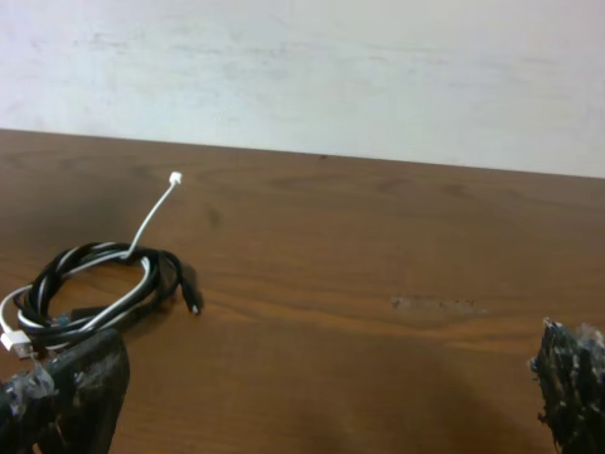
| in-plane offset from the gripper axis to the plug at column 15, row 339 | 21 centimetres left, 12 centimetres down. |
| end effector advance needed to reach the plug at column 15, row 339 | 15 centimetres. |
